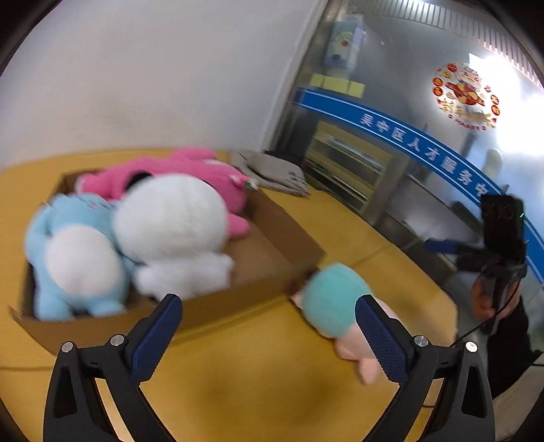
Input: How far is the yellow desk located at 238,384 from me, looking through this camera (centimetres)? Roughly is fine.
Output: 19cm
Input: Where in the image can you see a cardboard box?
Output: 272,238
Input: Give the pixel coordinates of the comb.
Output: No comb visible
